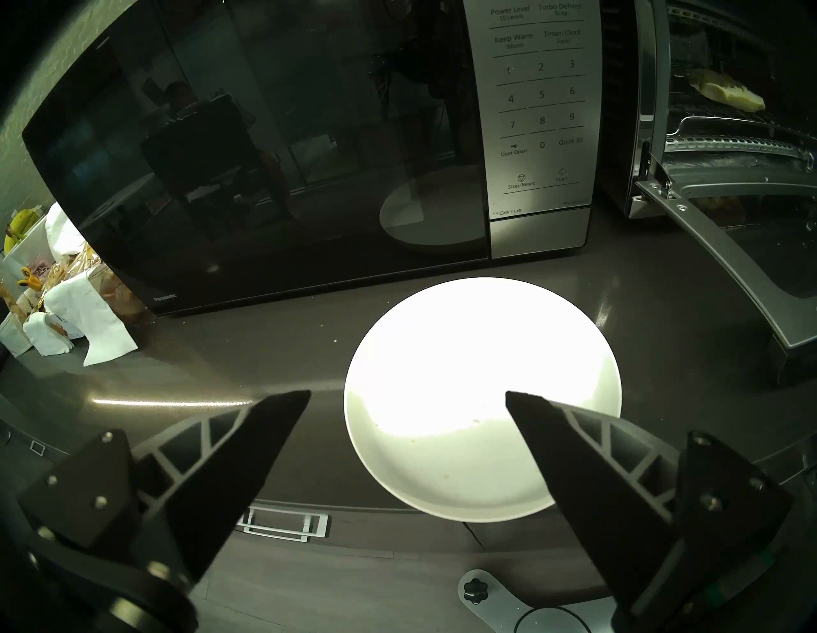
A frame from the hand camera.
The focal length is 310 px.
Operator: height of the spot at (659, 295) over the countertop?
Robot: About 0.0 cm
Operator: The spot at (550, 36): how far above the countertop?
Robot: About 18.3 cm
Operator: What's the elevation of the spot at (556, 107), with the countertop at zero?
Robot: About 13.7 cm
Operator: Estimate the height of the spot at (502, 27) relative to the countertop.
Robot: About 19.2 cm
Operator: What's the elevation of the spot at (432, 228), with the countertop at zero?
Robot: About 5.8 cm
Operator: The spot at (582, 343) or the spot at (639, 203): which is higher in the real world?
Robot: The spot at (639, 203)
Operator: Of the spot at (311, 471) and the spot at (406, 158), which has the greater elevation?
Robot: The spot at (406, 158)
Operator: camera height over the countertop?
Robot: About 20.8 cm
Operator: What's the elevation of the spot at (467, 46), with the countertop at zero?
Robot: About 18.4 cm
